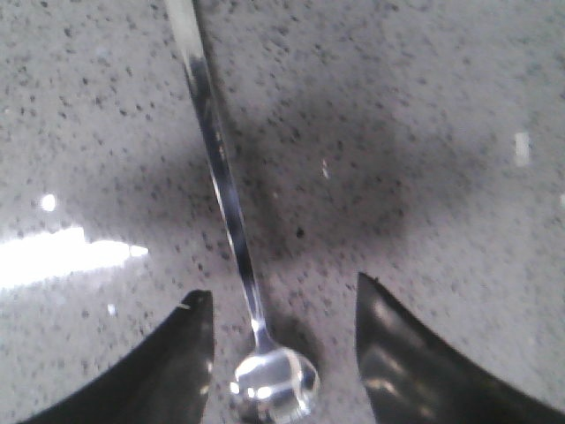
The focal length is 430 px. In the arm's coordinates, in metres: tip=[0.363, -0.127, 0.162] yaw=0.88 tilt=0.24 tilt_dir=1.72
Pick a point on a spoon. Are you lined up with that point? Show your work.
Spoon: at (275, 384)
Spot straight below the gripper: (266, 260)
Offset right in the picture ≈ 0.001 m
Offset up in the picture ≈ -0.052 m
Picture right, in the arm's axes = (cos(yaw), sin(yaw)) = (cos(0.88), sin(0.88)) = (0.637, 0.771)
Picture up, in the arm's axes = (-sin(yaw), cos(yaw)) = (-0.771, 0.637)
Move = offset right * picture right + offset up * picture up = 0.001 * (0.637, 0.771) + (-0.052) * (-0.771, 0.637) = (0.041, -0.032) m
New position = tip + move = (0.363, -0.127) + (0.041, -0.032) = (0.404, -0.159) m
Length of the move = sqrt(0.041^2 + (-0.032)^2) = 0.052 m
Lined up (within 0.02 m)? 0.052 >= 0.02, so no
